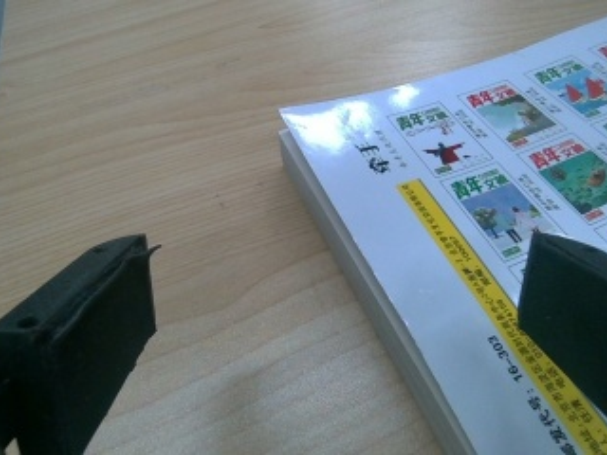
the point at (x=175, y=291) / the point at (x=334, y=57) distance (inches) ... 5.9
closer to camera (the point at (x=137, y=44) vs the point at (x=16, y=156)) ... point at (x=16, y=156)
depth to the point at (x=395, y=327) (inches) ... 4.7
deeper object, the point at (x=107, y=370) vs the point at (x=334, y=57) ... point at (x=334, y=57)
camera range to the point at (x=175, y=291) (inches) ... 5.9
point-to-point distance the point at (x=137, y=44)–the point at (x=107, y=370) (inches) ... 9.1
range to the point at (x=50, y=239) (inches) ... 6.6
